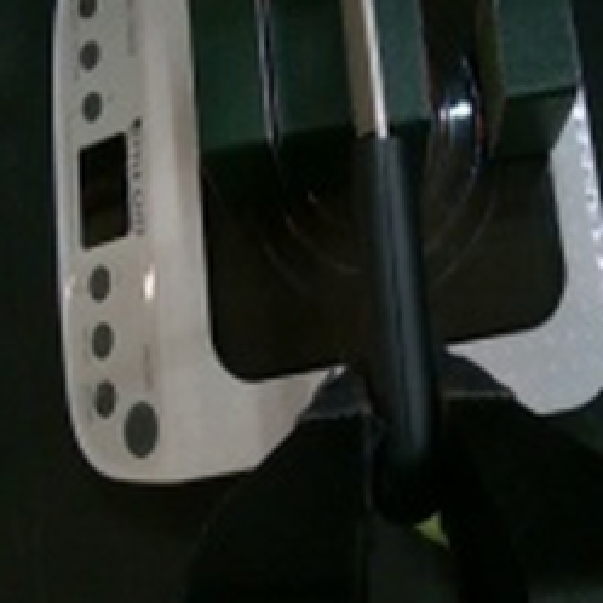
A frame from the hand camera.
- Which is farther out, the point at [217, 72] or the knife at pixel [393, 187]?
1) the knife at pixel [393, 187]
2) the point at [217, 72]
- 2) the point at [217, 72]
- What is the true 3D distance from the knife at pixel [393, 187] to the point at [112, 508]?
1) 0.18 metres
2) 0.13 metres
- 1) 0.18 metres
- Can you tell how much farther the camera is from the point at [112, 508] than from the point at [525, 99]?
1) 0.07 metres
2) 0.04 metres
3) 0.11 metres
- 1) 0.07 metres
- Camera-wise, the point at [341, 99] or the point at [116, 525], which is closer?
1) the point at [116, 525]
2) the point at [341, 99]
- 2) the point at [341, 99]
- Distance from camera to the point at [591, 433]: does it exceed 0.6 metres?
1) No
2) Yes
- 1) No
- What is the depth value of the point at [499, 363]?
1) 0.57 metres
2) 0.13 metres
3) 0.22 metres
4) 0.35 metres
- 3) 0.22 metres
